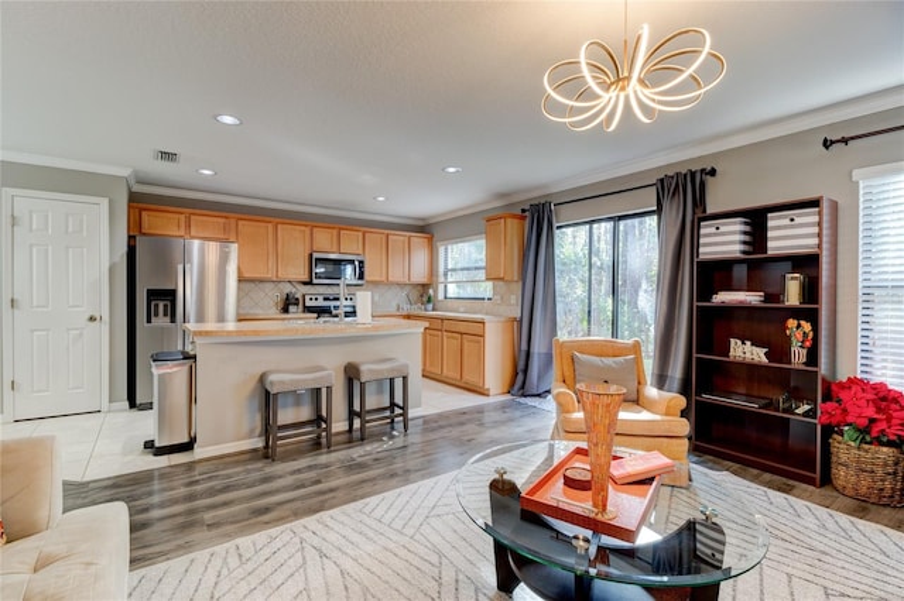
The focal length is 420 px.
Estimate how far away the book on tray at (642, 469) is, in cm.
177.3
